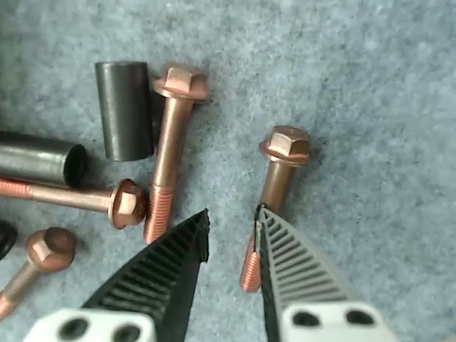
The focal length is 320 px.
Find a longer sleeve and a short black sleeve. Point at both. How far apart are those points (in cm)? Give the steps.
Longer sleeve: at (37, 157), depth ≈ 12.3 cm
Short black sleeve: at (124, 109), depth ≈ 11.2 cm
Gap across the image ≈ 4.0 cm
Depth gap = 12.3 - 11.2 = 1.1 cm
Straight-line distance = √(gap across the image² + depth gap²) = √(4.0² + 1.1²) = 4.1 cm
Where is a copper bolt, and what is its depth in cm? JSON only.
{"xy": [280, 178], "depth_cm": 12.1}
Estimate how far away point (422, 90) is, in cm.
11.5
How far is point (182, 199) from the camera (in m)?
0.138
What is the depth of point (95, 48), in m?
0.123
